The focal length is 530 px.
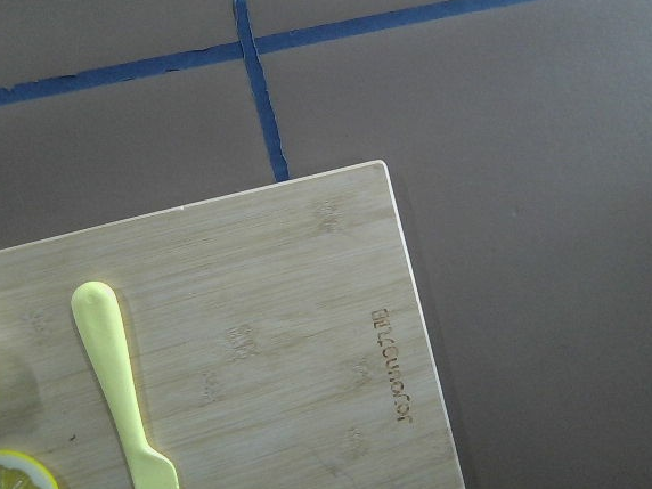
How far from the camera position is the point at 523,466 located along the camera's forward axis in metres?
0.34

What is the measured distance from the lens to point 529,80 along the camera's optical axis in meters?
0.34

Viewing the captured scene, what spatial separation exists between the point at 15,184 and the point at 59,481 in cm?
16.4

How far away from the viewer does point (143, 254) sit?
0.967ft

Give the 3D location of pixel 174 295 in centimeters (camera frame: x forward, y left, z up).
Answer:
(29.8, 8.4, -2.9)

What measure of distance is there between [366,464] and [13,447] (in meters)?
0.19

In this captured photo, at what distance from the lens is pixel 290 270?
0.31m

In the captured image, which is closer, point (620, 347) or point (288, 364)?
point (288, 364)

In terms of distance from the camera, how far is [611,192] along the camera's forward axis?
0.35 metres

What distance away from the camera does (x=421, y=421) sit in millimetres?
321

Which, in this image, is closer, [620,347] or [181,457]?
[181,457]

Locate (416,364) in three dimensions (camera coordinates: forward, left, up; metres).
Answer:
(0.319, -0.055, -0.072)

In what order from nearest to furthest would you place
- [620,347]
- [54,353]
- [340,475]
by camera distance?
1. [54,353]
2. [340,475]
3. [620,347]

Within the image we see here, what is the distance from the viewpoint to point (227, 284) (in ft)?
0.99

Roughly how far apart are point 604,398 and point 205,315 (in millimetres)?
266

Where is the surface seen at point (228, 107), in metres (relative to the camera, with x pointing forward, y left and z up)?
(0.315, 0.058, 0.081)

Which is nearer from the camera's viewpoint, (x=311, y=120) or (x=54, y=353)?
(x=54, y=353)

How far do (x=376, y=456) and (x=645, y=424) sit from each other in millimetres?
190

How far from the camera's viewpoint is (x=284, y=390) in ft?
1.01

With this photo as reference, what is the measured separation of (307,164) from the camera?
0.32 m

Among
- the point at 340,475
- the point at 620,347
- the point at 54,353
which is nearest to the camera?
the point at 54,353

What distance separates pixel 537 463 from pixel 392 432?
105mm

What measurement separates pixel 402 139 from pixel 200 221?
0.438 feet
